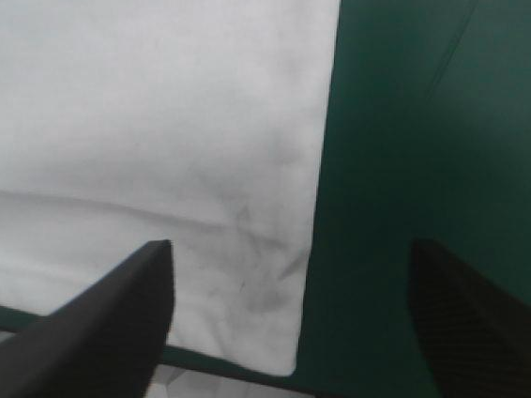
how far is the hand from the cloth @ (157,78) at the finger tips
Around 0.079 m, I'd say.
